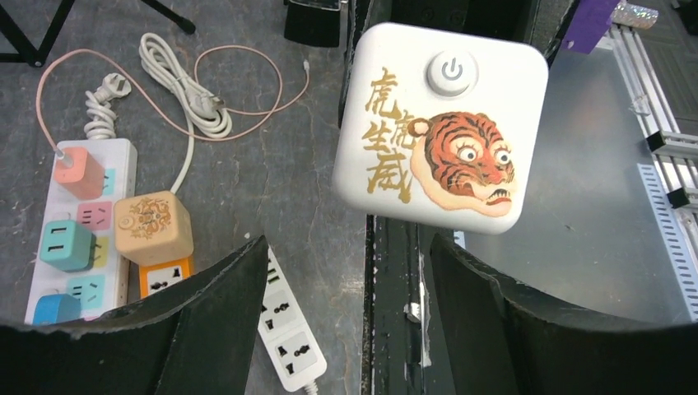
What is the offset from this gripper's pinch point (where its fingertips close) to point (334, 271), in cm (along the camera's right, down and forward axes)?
(-2.3, 7.2, 29.4)

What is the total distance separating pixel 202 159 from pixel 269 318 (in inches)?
9.18

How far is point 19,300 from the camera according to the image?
1.213ft

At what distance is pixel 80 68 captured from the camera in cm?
49.7

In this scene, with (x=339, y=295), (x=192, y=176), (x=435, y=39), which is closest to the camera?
(x=435, y=39)

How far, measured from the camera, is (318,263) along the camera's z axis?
44.4 cm

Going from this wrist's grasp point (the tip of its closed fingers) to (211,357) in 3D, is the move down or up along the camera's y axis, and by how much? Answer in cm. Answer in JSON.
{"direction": "down", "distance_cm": 2.1}

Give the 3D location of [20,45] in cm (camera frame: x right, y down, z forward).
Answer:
(-41.9, -19.2, 44.3)

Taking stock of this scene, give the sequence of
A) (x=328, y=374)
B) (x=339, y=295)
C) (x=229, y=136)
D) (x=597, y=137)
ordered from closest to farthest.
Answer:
1. (x=328, y=374)
2. (x=339, y=295)
3. (x=229, y=136)
4. (x=597, y=137)

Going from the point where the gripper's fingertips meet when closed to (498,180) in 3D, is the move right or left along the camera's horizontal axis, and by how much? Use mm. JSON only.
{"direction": "right", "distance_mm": 42}

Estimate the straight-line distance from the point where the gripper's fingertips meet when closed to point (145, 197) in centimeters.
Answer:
28.6

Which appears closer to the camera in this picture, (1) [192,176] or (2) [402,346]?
(2) [402,346]

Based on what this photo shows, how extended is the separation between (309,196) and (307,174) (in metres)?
0.034

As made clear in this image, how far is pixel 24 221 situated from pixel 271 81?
0.354m

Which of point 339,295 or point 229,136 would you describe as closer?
point 339,295

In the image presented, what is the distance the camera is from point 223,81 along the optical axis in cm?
53.2

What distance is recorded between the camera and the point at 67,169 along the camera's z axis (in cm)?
36.3

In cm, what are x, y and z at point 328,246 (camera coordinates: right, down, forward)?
(-3.3, 6.0, 45.6)

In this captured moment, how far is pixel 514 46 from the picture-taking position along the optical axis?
0.100 metres

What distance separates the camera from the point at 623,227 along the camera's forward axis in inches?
21.69

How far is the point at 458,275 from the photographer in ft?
0.355

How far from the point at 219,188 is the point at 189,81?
16.6 cm

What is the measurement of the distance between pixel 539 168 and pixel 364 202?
55.4 cm

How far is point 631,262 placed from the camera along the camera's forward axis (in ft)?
1.729

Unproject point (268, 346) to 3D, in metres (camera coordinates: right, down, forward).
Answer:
(-0.089, 0.153, 0.369)

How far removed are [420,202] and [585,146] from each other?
2.103ft

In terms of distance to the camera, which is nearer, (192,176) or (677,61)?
(192,176)
